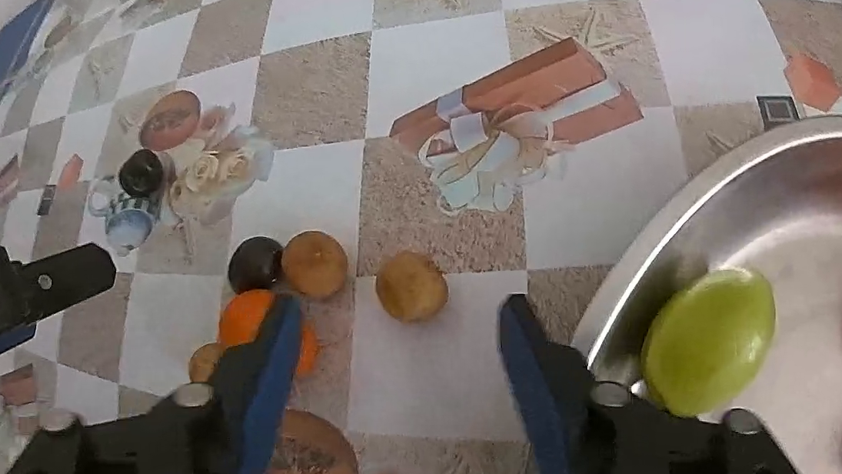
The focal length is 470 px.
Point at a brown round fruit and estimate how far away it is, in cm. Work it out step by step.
Location: (413, 288)
Opposite edges: (390, 258), (430, 317)
Apparent span = sqrt((430 - 390)^2 + (317 - 258)^2) = 71 px
Actual span ≈ 2.5 cm
Distance from the camera = focal length * actual span / apparent span = 470 * 2.5 / 71 = 16.5 cm
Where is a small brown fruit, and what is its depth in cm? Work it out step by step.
Location: (314, 261)
Opposite edges: (291, 240), (339, 288)
Apparent span = sqrt((339 - 291)^2 + (288 - 240)^2) = 68 px
Actual span ≈ 2.6 cm
Distance from the camera = focal length * actual span / apparent span = 470 * 2.6 / 68 = 18.0 cm
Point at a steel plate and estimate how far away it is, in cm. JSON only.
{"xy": [789, 198], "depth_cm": 12.7}
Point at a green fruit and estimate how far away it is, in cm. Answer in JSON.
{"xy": [707, 341], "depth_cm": 10.7}
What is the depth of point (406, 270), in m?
0.157
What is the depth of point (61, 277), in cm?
12.9
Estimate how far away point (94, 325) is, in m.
0.223
